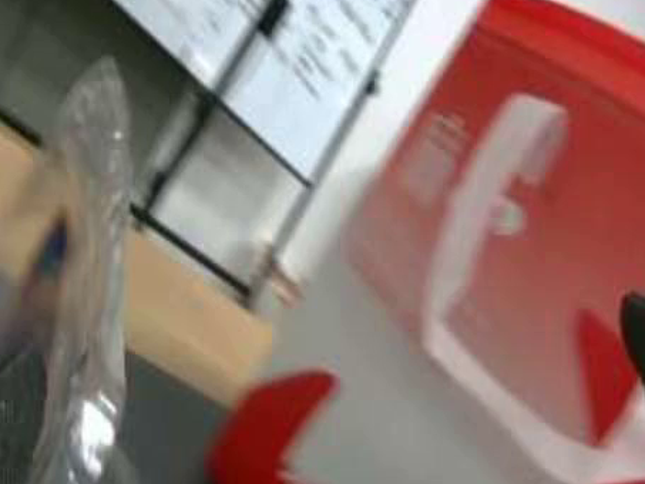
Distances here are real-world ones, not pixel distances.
Prompt: How far is pixel column 195, row 328 to pixel column 261, row 451?
Response: 24.8 cm

Prompt: How far away from the viewer does pixel column 503, row 33 sit?
Response: 37.7 cm

Prompt: Give me the range from the camera to pixel column 507, row 266.
Response: 32.8 cm

Prompt: Please report the distance between the lens and pixel column 261, row 451.
Response: 40.3 cm

Prompt: What distance is pixel column 238, row 326 from the camera at?
Response: 74.5 cm

Prompt: Depth check: is pixel column 454, row 153 in front of pixel column 195, row 328 from the camera's point of view? (yes/no)
Response: Yes

